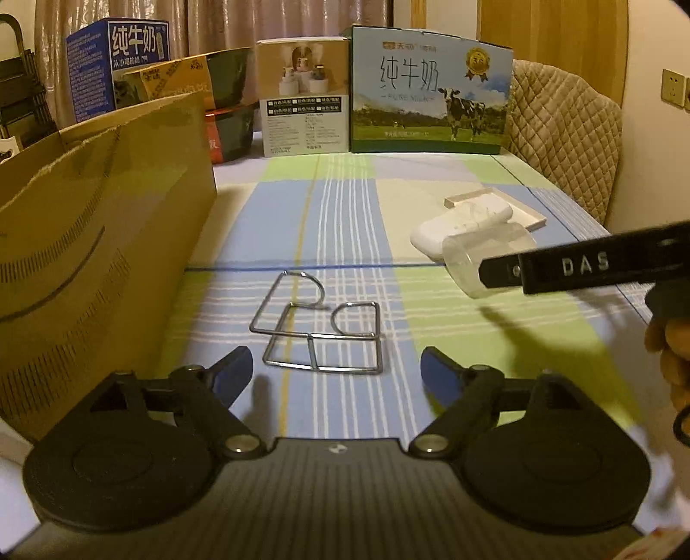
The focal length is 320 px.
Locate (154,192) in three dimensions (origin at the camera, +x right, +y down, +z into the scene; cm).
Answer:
(-12.2, -5.4, 18.5)

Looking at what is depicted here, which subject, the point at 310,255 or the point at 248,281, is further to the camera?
the point at 310,255

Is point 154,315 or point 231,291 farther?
point 231,291

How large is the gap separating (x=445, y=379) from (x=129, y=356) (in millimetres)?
156

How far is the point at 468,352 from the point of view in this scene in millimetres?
181

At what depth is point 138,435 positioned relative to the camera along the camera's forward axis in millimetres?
54

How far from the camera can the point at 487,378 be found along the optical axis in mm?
90

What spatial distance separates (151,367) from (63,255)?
0.327 ft

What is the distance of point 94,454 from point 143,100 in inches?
18.95

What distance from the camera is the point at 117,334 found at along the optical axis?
0.133 metres

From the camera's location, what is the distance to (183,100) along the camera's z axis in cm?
22.7

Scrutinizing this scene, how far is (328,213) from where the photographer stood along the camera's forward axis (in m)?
0.319

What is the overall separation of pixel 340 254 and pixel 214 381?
177 mm

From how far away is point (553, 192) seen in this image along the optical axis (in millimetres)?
381

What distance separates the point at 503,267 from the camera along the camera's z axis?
0.161 m

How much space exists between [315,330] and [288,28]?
137.5cm

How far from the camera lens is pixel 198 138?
27.9 centimetres

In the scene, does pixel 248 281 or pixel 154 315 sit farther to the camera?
pixel 248 281

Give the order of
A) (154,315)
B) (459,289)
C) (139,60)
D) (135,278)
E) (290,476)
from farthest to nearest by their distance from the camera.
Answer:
(139,60) → (459,289) → (154,315) → (135,278) → (290,476)

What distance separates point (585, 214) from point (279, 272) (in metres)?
0.398

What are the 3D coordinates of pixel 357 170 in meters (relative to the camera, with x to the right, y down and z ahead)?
(0.026, -0.136, 0.411)

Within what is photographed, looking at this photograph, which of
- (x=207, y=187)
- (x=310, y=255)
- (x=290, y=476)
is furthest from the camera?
(x=207, y=187)

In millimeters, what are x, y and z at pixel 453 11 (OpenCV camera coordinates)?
(278, -630, 547)
